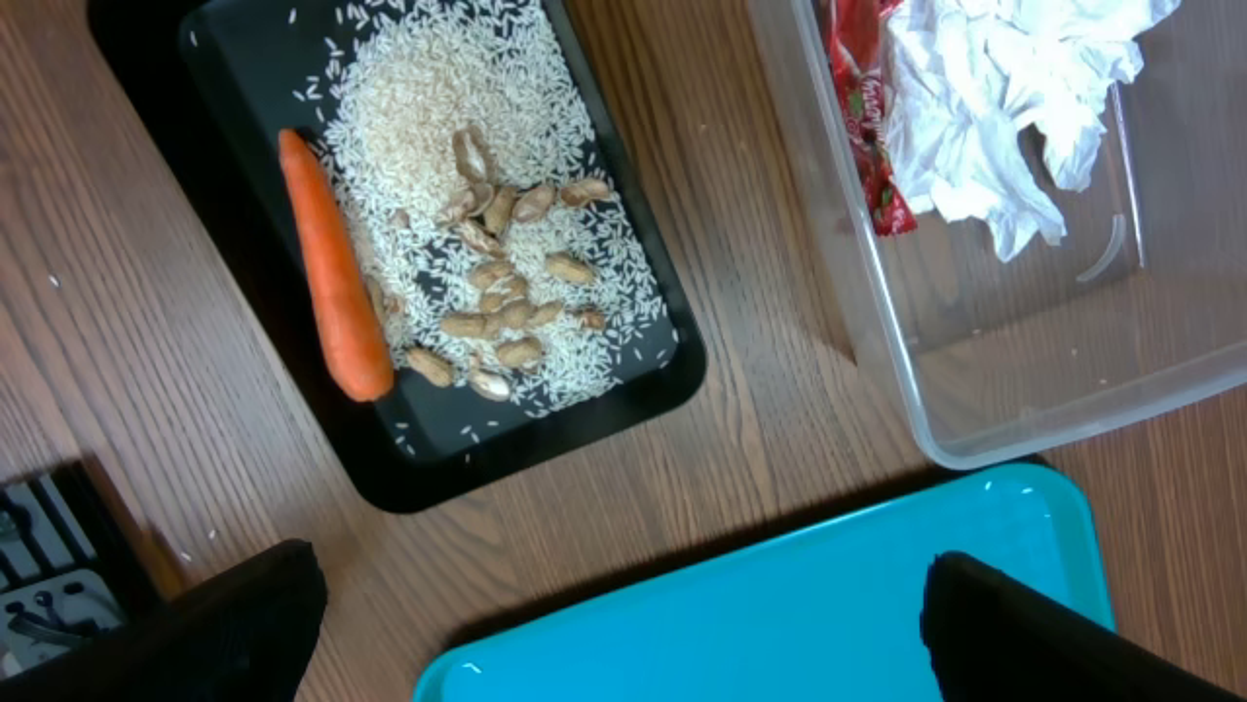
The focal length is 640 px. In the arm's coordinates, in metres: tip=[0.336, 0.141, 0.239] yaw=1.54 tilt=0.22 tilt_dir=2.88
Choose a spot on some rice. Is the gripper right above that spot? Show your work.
Rice: pixel (456, 67)
Spot straight below the gripper: (601, 307)
Offset right in the picture ≈ -0.068 m
Offset up in the picture ≈ 0.114 m
Picture right, in the arm's axes = (cos(yaw), sin(yaw)) = (cos(1.54), sin(1.54)) = (0.031, 1.000)
Picture up, in the arm's axes = (-sin(yaw), cos(yaw)) = (-1.000, 0.031)
Move = offset right · picture right + offset up · picture up = -0.068 · (0.031, 1.000) + 0.114 · (-1.000, 0.031) = (-0.116, -0.064) m
New position = tip + move = (0.336, 0.141) + (-0.116, -0.064) = (0.220, 0.077) m
Distance to move = √((-0.116)² + (-0.064)²) = 0.132 m
Lined up (within 0.02 m)? 0.132 ≥ 0.02, so no
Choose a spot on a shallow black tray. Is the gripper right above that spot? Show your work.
Shallow black tray: pixel (215, 129)
Spot straight below the gripper: (601, 307)
Offset right in the picture ≈ -0.185 m
Offset up in the picture ≈ 0.085 m
Picture right, in the arm's axes = (cos(yaw), sin(yaw)) = (cos(1.54), sin(1.54)) = (0.031, 1.000)
Picture up, in the arm's axes = (-sin(yaw), cos(yaw)) = (-1.000, 0.031)
Move = offset right · picture right + offset up · picture up = -0.185 · (0.031, 1.000) + 0.085 · (-1.000, 0.031) = (-0.091, -0.182) m
New position = tip + move = (0.336, 0.141) + (-0.091, -0.182) = (0.245, -0.041) m
Distance to move = √((-0.091)² + (-0.182)²) = 0.203 m
Lined up (within 0.02 m)? 0.203 ≥ 0.02, so no
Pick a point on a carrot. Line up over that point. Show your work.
Carrot: pixel (353, 348)
Spot straight below the gripper: (601, 307)
Offset right in the picture ≈ -0.122 m
Offset up in the picture ≈ -0.018 m
Picture right, in the arm's axes = (cos(yaw), sin(yaw)) = (cos(1.54), sin(1.54)) = (0.031, 1.000)
Picture up, in the arm's axes = (-sin(yaw), cos(yaw)) = (-1.000, 0.031)
Move = offset right · picture right + offset up · picture up = -0.122 · (0.031, 1.000) + (-0.018) · (-1.000, 0.031) = (0.014, -0.123) m
New position = tip + move = (0.336, 0.141) + (0.014, -0.123) = (0.350, 0.018) m
Distance to move = √(0.014² + (-0.123)²) = 0.124 m
Lined up to begin with (within 0.02 m)? 0.124 ≥ 0.02, so no
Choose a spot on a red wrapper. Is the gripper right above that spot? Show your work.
Red wrapper: pixel (864, 65)
Spot straight below the gripper: (601, 307)
Offset right in the picture ≈ 0.113 m
Offset up in the picture ≈ 0.113 m
Picture right, in the arm's axes = (cos(yaw), sin(yaw)) = (cos(1.54), sin(1.54)) = (0.031, 1.000)
Picture up, in the arm's axes = (-sin(yaw), cos(yaw)) = (-1.000, 0.031)
Move = offset right · picture right + offset up · picture up = 0.113 · (0.031, 1.000) + 0.113 · (-1.000, 0.031) = (-0.109, 0.117) m
New position = tip + move = (0.336, 0.141) + (-0.109, 0.117) = (0.227, 0.258) m
Distance to move = √((-0.109)² + 0.117²) = 0.160 m
Lined up (within 0.02 m)? 0.160 ≥ 0.02, so no
